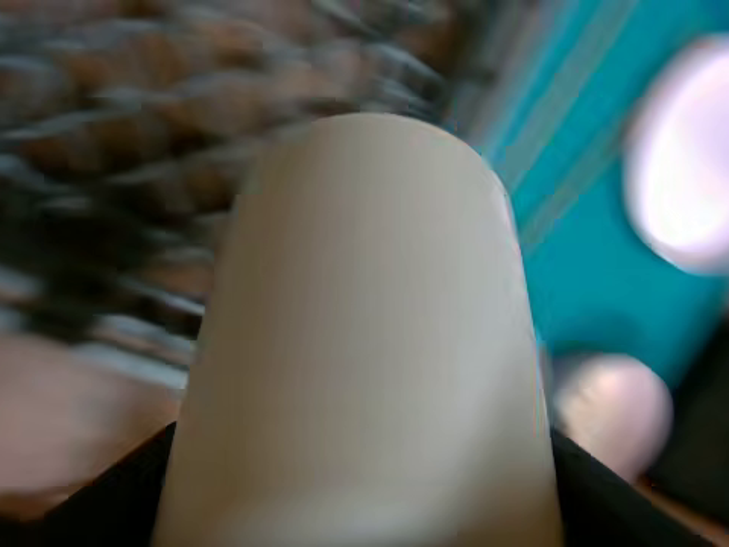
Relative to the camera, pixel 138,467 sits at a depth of 74 mm.
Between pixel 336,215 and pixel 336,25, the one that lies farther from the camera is pixel 336,25.
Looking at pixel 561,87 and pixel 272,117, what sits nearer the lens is pixel 272,117.
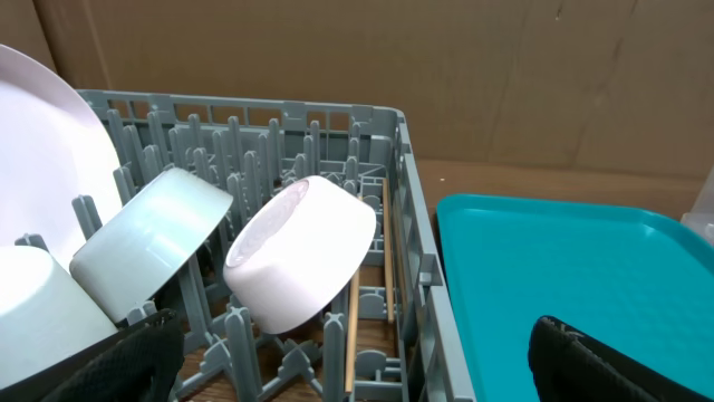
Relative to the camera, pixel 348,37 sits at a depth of 533 mm.
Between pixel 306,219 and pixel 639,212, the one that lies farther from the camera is pixel 639,212.
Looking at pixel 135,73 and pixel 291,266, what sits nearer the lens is pixel 291,266.
